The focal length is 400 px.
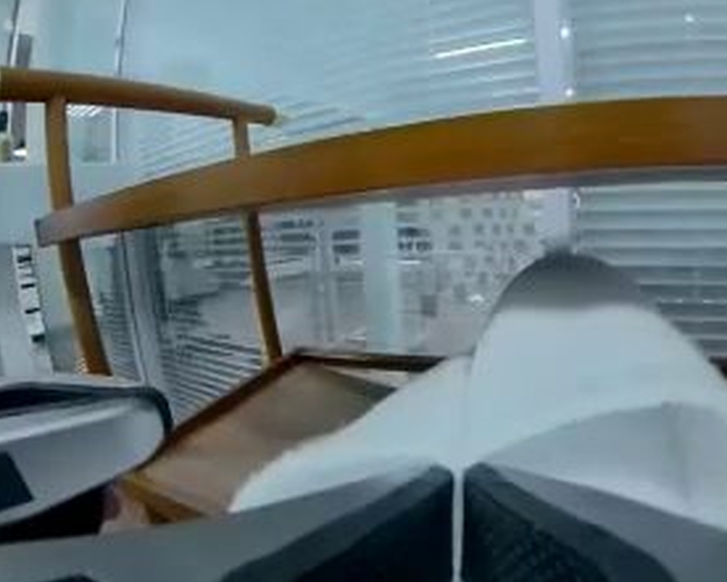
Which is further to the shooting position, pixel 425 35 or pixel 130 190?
pixel 425 35

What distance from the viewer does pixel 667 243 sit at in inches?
14.22

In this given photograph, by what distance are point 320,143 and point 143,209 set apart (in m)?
0.117

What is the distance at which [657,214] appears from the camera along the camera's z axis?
362mm

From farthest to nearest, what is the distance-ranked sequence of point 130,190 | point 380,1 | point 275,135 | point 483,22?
point 275,135 > point 380,1 > point 483,22 > point 130,190

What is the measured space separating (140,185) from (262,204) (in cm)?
8.7

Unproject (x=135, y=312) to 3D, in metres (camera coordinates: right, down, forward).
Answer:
(-0.649, 0.062, 1.105)

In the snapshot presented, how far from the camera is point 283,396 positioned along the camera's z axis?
0.477 meters

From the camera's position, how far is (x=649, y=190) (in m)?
0.361

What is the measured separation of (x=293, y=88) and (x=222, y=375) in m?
0.676

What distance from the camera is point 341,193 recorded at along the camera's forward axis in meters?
0.146

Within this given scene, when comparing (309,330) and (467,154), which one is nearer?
(467,154)

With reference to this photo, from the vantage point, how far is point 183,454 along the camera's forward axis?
0.375 metres

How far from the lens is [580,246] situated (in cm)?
41.7

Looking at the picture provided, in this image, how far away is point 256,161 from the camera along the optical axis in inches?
6.29

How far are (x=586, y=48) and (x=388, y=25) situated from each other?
0.283 meters

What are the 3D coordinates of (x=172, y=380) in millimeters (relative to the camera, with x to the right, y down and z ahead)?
(-556, 256, 1136)

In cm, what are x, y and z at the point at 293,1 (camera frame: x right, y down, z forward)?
(-14.0, -48.8, 59.8)

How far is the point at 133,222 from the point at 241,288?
2.150ft

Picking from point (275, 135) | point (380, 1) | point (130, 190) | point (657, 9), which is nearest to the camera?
point (130, 190)

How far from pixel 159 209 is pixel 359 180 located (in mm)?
117

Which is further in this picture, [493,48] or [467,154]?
[493,48]

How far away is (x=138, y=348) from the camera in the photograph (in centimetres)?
113.1
